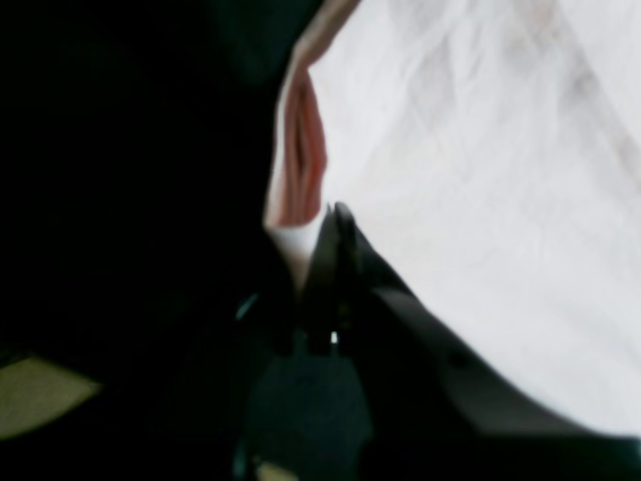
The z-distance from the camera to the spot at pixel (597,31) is 170 millimetres.
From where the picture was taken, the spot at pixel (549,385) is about 192 millimetres away.
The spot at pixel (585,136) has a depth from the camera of 176 millimetres.
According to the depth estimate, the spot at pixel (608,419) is 203 millimetres from the camera.
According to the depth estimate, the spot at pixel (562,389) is 194 millimetres from the camera.
